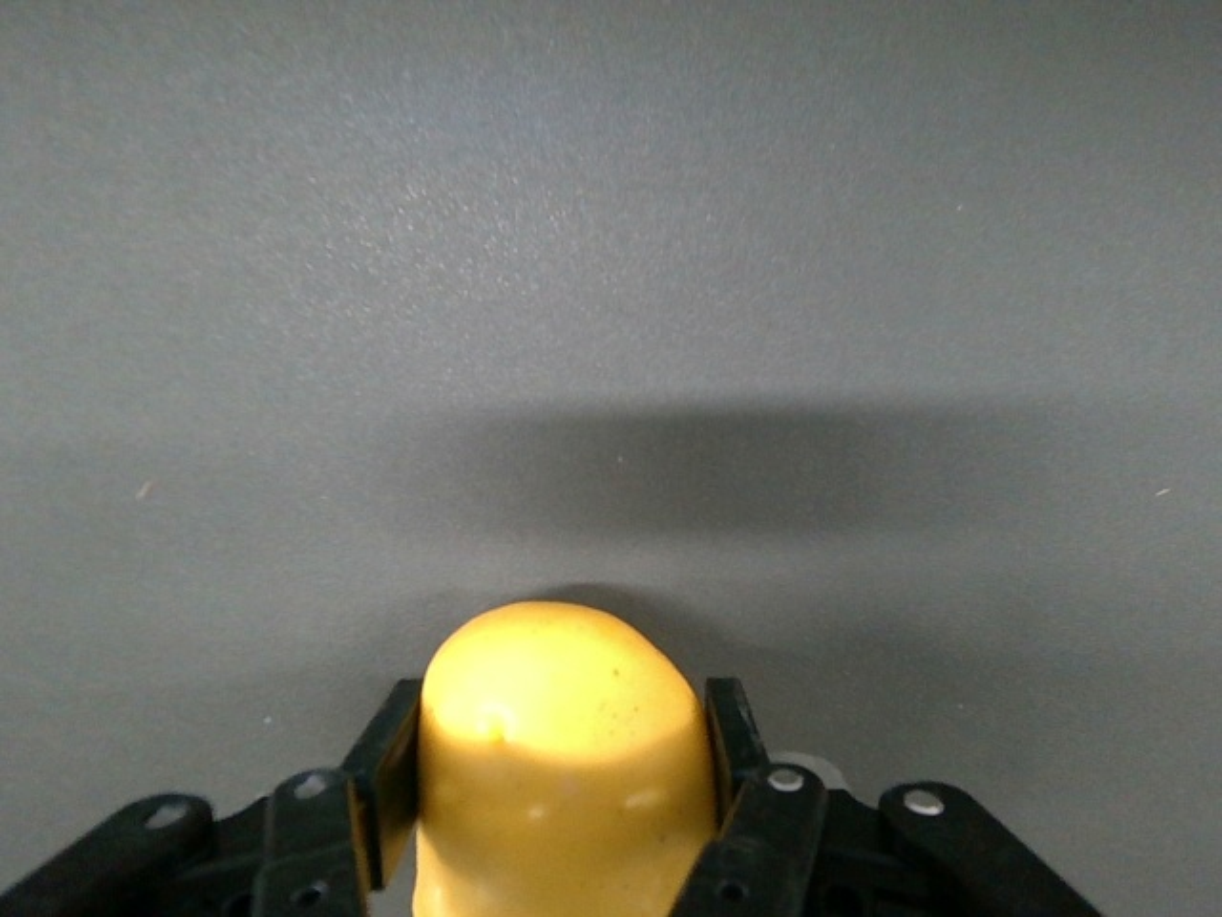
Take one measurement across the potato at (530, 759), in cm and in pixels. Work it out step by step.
True size: about 5.4 cm
Opposite edges: (419, 759), (711, 759)
Size in the image = 711 - 419 = 292 px
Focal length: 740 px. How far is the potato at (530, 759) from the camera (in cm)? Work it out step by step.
Depth = focal length * true size / size in the image = 740 * 5.4 / 292 = 13.7 cm
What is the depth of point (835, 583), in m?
0.168
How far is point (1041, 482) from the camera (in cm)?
16.5
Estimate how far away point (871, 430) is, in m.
0.163
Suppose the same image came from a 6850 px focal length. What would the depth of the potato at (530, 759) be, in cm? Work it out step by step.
Depth = focal length * true size / size in the image = 6850 * 5.4 / 292 = 126.7 cm
